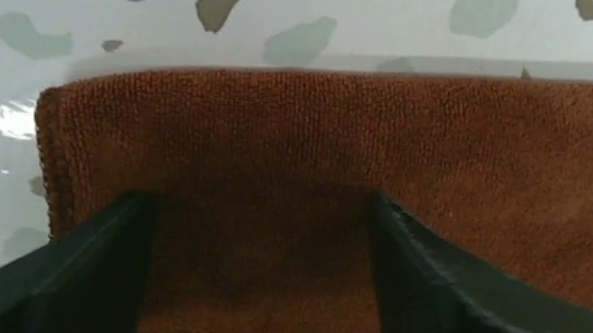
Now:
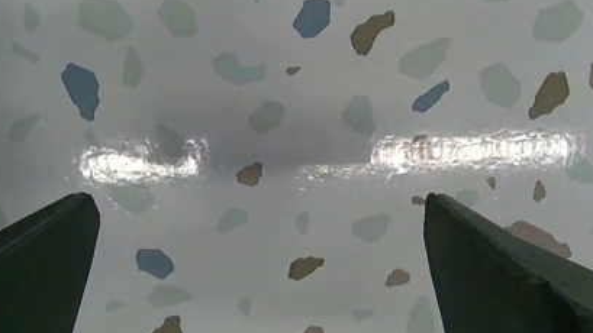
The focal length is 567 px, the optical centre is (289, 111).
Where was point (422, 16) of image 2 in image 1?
out of view
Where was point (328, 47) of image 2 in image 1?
[163, 16]
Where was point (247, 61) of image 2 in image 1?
[45, 27]
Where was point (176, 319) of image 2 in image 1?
out of view
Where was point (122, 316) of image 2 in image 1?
out of view
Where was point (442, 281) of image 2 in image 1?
on the gripper
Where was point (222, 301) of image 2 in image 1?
out of view
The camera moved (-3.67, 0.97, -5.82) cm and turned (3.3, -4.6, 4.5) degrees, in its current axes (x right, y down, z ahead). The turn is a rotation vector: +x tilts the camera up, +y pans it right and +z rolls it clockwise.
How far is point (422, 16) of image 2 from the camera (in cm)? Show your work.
In image 1: out of view, so can't triangulate
Depth by eye ≈ 20.7 cm
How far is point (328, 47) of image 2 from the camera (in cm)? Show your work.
In image 1: (163, 16)
Lens distortion: small
With the camera's turn undone = (163, 16) rotated by (-3.3, 4.6, -4.5) degrees = (205, 59)
Parallax in x = 205 - 328 = -123 px
Pixels from centre = 205 - 289 = -84 px
Depth = (focal length * move right - pixels from centre * move ahead) / parallax = (567 * (-3.67) - (-84) * (-5.82)) / (-123) = (-2080.89 - 488.88) / (-123) = -2569.77 / (-123) = 20.9 cm
